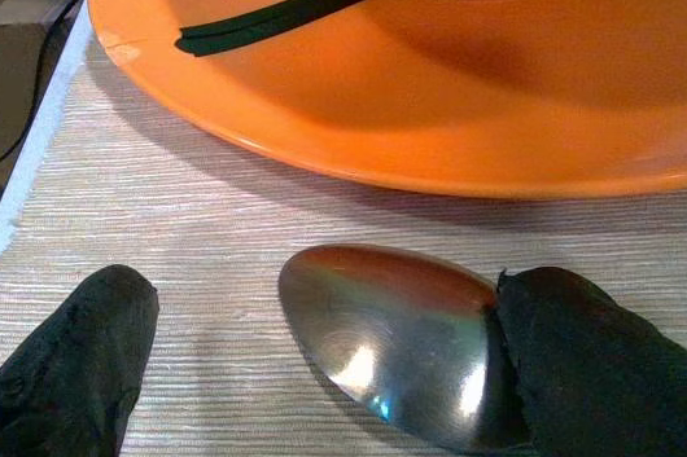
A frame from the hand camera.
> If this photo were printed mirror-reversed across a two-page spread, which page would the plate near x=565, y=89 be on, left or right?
Left
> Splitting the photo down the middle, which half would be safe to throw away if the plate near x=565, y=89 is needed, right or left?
Left
